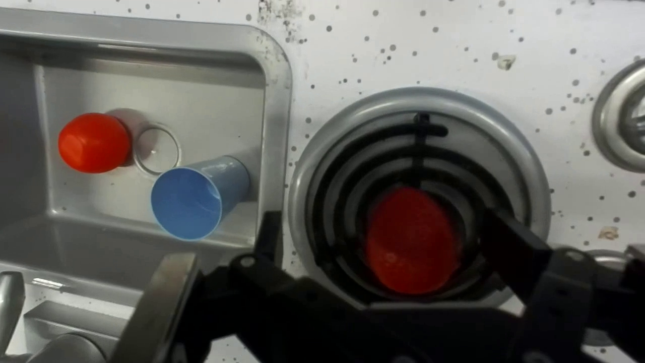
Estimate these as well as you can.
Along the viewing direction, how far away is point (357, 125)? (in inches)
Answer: 7.9 in
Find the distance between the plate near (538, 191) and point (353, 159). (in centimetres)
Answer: 9.7 cm
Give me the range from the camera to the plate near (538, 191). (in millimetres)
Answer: 191 mm
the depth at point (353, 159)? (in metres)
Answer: 0.207 m
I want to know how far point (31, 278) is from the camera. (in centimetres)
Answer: 24.3 cm
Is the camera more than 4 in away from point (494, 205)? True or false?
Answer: True
